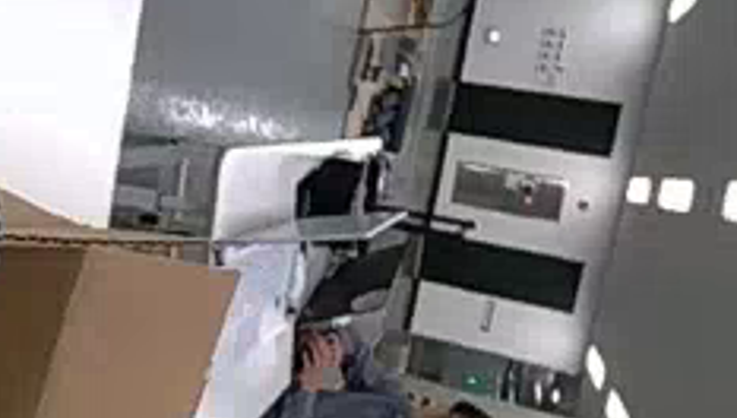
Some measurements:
Input: Which one is more in the foreground, the surface at (352, 356) or the surface at (226, 163)?
Output: surface at (226, 163)
Input: Which one is more in the foreground, the surface at (264, 71) or the surface at (722, 210)?
Output: surface at (264, 71)
Input: Which one is more in the foreground, the surface at (387, 64) or the surface at (662, 387)?
Output: surface at (387, 64)
Input: distance the surface at (725, 175) and the surface at (226, 163)
Measure in m. A rough figure will do.
Output: 5.5
